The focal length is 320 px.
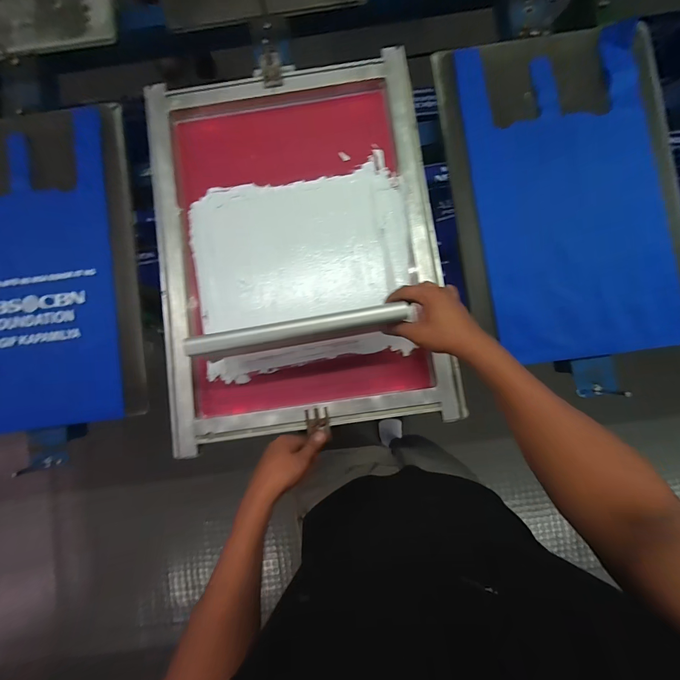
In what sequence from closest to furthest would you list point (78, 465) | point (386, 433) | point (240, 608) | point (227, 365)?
point (240, 608) → point (227, 365) → point (386, 433) → point (78, 465)

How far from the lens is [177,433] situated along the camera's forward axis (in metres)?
0.530

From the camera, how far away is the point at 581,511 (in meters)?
0.327

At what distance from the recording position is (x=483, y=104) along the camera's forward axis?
58.3 cm

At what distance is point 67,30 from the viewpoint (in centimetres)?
68.9

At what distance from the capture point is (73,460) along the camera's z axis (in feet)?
4.862

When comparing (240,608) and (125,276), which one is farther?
(125,276)

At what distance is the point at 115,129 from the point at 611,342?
1003 millimetres

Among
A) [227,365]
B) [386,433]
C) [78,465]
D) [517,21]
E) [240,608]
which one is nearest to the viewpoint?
[240,608]

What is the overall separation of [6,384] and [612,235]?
4.245ft

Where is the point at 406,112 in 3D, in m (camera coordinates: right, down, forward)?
(0.117, -0.400, 0.559)

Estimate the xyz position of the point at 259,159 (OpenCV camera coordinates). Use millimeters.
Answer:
(-153, -342, 602)

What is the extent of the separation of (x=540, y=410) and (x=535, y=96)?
603 mm

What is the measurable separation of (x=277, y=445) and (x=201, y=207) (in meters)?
0.445

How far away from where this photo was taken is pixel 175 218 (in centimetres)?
56.9

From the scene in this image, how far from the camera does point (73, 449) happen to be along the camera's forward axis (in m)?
1.515

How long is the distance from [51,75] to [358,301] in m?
0.783

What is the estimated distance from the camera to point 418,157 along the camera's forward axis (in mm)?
559

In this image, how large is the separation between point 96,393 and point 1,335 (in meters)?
0.474

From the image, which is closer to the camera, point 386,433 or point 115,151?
point 115,151

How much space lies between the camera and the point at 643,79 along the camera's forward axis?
23.21 inches

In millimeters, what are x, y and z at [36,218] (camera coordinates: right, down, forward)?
(-571, -228, 600)

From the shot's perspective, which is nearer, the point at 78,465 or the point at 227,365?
the point at 227,365
